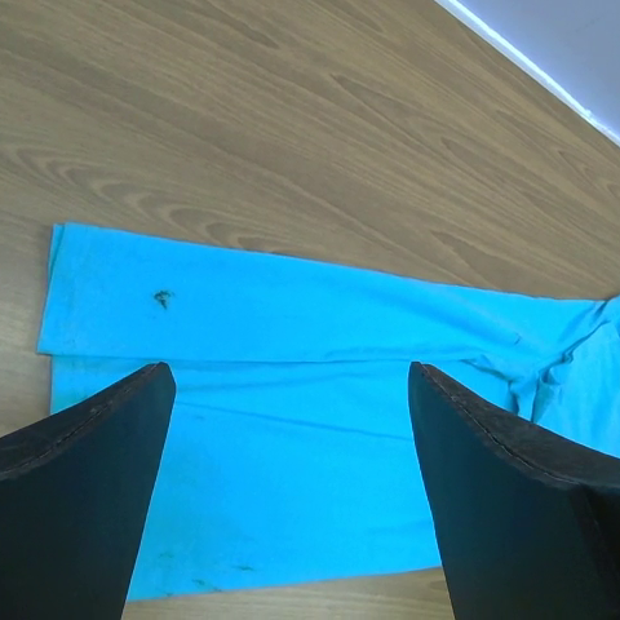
How much distance separates the camera from the cloth at (289,477) in inches? Answer: 14.0
